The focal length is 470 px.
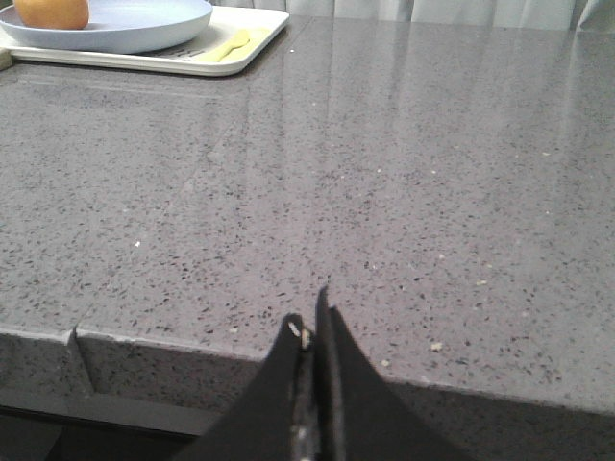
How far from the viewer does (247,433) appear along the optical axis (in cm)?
6.8

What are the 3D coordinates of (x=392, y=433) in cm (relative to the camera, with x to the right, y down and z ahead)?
(1.2, 3.0, 6.7)

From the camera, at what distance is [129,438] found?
8.30 inches

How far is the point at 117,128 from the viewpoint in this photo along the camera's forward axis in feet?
1.134

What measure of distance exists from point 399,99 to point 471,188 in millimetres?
157

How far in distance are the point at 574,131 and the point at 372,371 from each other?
1.159ft

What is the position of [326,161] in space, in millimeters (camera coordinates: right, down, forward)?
(14, -38, 313)

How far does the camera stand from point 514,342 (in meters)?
0.187

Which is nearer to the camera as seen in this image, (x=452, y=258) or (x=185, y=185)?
(x=452, y=258)

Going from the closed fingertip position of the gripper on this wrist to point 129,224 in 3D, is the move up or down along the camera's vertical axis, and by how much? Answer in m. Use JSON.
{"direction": "up", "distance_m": 0.029}

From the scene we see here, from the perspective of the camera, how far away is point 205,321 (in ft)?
0.631

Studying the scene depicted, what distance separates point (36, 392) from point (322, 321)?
157 millimetres

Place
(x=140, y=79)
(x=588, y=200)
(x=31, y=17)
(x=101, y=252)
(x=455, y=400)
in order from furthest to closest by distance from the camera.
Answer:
(x=31, y=17) > (x=140, y=79) > (x=588, y=200) > (x=101, y=252) > (x=455, y=400)

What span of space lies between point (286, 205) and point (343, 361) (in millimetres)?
183

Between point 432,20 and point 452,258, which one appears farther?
point 432,20

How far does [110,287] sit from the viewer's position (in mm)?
208

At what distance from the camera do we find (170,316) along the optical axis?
19.4 centimetres

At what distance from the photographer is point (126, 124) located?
35.3 centimetres

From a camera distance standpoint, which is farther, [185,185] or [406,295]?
[185,185]

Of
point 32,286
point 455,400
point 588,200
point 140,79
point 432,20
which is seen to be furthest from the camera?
point 432,20

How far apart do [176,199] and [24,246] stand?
0.254 feet

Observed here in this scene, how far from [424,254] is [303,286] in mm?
64

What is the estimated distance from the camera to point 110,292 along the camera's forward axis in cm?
20.5

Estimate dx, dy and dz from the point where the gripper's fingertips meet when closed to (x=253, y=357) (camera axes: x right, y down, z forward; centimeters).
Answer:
(-2.2, 2.0, 6.1)

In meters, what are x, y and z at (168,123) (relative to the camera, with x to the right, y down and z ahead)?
(-0.102, -0.072, 0.357)

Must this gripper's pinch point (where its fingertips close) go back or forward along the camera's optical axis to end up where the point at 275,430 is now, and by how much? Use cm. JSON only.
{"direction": "back", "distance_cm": 4.8}

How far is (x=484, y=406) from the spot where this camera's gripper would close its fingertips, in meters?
0.088
